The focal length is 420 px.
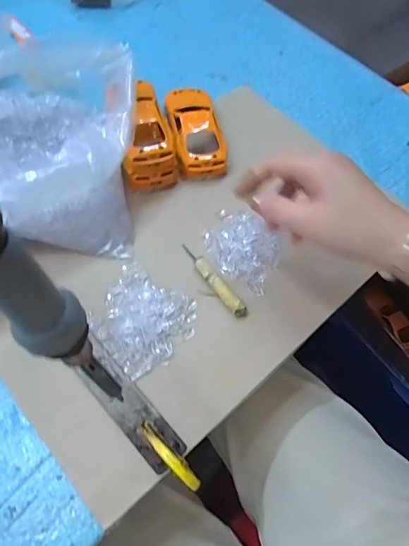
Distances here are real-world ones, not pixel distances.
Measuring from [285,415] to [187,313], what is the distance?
15.4 cm

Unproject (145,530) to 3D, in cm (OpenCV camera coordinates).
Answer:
(-5.2, 22.8, 37.2)

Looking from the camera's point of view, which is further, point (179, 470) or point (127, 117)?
point (127, 117)

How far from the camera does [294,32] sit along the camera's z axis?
59.1 centimetres

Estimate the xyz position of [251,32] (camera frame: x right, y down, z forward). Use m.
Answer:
(0.065, -0.336, 0.583)

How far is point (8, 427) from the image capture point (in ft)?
1.048

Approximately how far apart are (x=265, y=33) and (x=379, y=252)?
44.0 cm

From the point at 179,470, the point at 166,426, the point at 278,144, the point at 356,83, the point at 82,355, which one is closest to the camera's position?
the point at 82,355

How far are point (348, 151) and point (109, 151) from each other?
27.9cm

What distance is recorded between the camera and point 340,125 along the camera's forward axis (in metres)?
0.504

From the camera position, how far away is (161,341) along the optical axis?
0.356m

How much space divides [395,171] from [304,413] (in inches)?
11.27

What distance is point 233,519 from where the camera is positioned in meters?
0.522

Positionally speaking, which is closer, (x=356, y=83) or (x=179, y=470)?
(x=179, y=470)

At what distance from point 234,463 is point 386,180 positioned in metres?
0.350

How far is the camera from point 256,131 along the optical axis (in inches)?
19.78

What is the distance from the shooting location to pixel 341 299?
37.9 cm

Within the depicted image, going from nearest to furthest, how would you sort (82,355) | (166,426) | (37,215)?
(82,355) → (166,426) → (37,215)

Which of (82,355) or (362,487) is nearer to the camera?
(82,355)

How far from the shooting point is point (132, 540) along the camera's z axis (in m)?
0.366

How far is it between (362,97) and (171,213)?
0.975 feet

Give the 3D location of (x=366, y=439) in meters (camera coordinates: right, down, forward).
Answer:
(0.168, 0.172, 0.434)

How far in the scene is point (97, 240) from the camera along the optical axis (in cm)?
38.8
